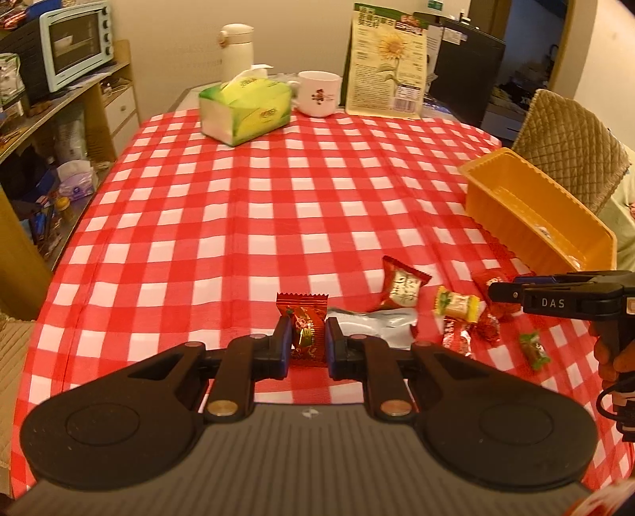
### Distance of pixel (x=396, y=340) from the lens? (in centimeters) Answer in a sentence.
I'd say 21.6 cm.

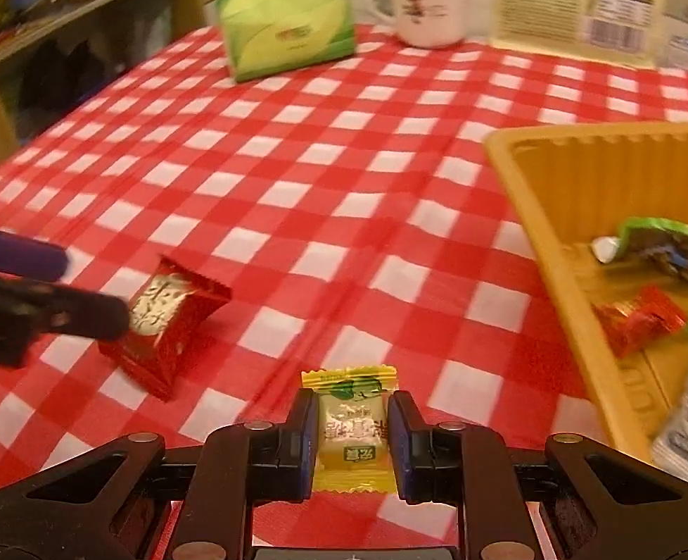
### Distance of pixel (x=632, y=315) from the lens? (in centimeters) Answer in a sentence.
I'd say 22.1 cm.

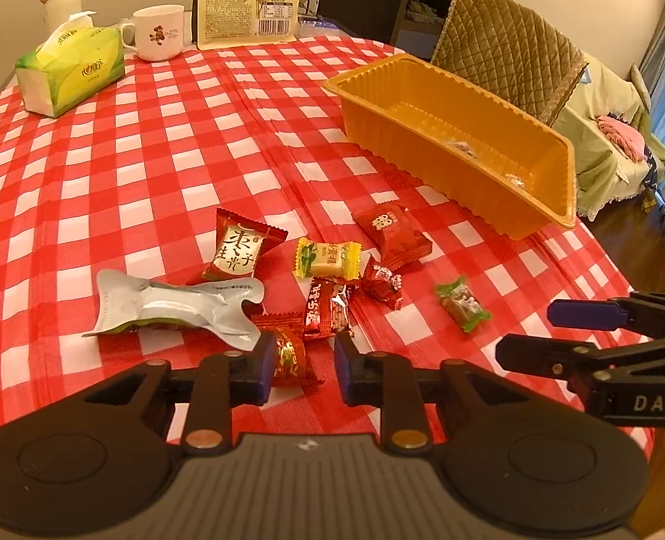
### Distance of pixel (x=536, y=0) from the lens? (in centimeters) Answer in a sentence.
I'd say 131.6 cm.

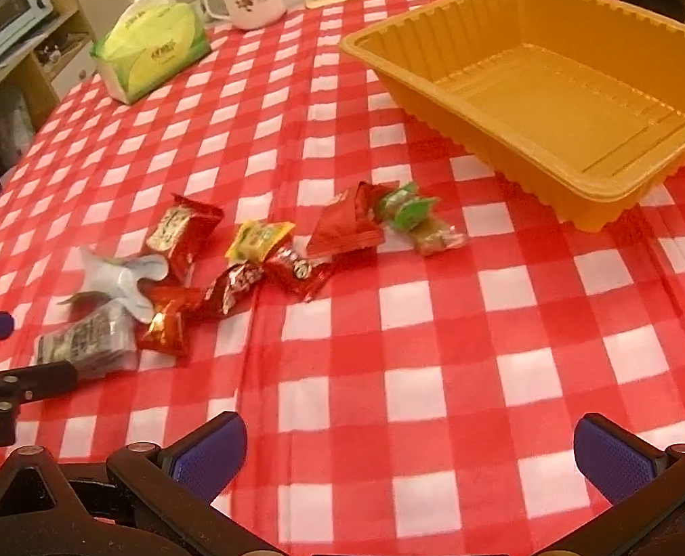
### Distance of pixel (x=385, y=406) from the lens? (in centimeters) Answer in a sentence.
I'd say 23.8 cm.

